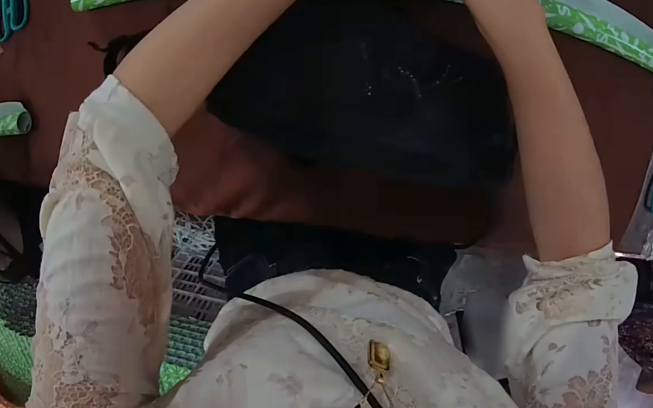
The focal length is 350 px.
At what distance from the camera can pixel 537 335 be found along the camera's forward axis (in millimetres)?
219

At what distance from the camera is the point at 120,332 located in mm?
150

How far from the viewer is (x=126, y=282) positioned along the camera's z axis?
0.163 meters

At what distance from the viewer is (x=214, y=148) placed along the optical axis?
0.335m

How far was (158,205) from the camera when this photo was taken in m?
0.190

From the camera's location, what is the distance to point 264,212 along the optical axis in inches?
14.34

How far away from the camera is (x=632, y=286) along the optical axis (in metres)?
0.195

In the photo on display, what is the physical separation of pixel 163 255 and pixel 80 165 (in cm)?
7.7

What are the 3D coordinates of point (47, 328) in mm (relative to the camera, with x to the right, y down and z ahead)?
(-143, 64, 128)

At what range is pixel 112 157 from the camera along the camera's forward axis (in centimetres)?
16.2

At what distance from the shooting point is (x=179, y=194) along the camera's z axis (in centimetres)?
37.2

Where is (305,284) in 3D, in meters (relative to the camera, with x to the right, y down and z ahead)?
(-0.021, 0.082, 0.352)

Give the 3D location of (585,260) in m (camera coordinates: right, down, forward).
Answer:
(0.204, 0.043, 0.217)

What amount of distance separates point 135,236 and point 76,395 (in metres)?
0.096
